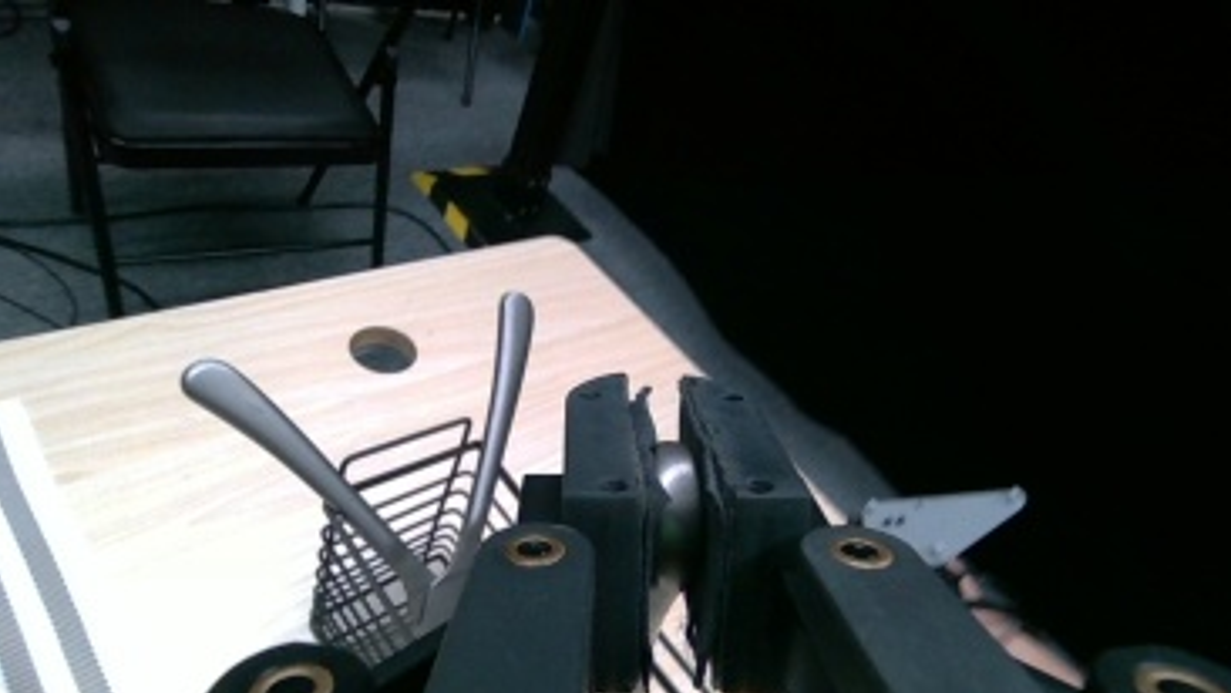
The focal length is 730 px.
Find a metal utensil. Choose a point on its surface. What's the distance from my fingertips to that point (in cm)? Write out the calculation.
Where the fingertips would meet: at (658, 452), depth ≈ 11.4 cm
Metal utensil: at (216, 385), depth ≈ 25.9 cm
Forward = object depth − fingertip depth = 25.9 − 11.4 = 14.5 cm
Right of the fingertips ≈ -14.4 cm
Down from the fingertips ≈ -1.4 cm
Total distance = √(forward² + right² + down²) = √(14.5² + (-14.4)² + (-1.4)²) = 20.5 cm
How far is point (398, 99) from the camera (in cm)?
210.1
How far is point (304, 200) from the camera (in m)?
1.59
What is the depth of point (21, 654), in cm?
33.8
